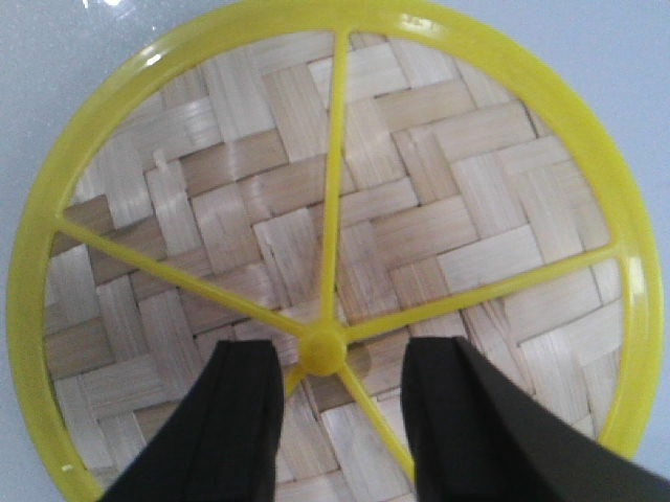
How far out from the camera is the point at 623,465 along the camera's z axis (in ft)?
0.226

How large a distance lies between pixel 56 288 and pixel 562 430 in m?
0.160

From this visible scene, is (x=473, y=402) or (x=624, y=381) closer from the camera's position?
(x=473, y=402)

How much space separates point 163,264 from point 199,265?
0.012 meters

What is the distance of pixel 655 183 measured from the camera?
18.9 centimetres

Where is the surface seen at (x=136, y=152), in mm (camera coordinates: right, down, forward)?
(-64, -28, 170)

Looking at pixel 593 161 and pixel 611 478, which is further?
pixel 593 161

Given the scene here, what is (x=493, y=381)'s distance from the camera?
9.0 centimetres

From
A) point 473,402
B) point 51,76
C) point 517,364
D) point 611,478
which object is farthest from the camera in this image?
point 51,76

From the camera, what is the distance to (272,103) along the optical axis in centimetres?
16.5

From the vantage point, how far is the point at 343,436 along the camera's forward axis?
0.158 meters

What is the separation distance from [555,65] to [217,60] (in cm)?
12.0

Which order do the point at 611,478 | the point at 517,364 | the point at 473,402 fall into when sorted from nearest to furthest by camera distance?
1. the point at 611,478
2. the point at 473,402
3. the point at 517,364

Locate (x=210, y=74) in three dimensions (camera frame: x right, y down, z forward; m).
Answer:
(-0.039, -0.054, 0.169)

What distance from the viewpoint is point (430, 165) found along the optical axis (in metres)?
0.161

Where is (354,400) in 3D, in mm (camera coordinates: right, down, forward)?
(7, 48, 155)

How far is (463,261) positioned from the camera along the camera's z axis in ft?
0.515

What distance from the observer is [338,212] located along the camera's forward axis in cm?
15.6

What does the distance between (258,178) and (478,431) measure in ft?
0.336

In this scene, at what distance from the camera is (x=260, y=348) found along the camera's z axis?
107 millimetres

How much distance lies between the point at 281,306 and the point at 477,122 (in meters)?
0.085

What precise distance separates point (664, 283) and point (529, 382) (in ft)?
0.238

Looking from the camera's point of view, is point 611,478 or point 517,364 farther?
point 517,364
